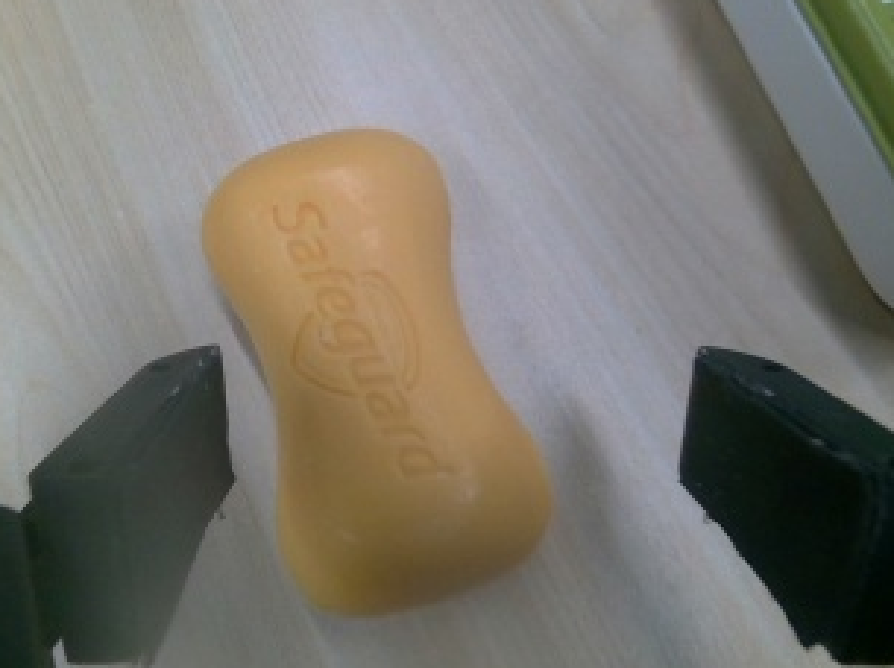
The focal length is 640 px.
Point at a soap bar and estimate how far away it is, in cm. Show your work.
Location: (373, 367)
Opposite edges: (284, 144), (444, 597)
Size in pixels = sqrt((444 - 284)^2 + (597 - 144)^2) = 480 px
Actual size ≈ 8.9 cm
Depth = focal length * actual size / size in pixels = 640 * 8.9 / 480 = 11.9 cm
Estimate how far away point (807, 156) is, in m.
0.138
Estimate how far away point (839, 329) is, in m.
0.139
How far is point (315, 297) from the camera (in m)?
0.114
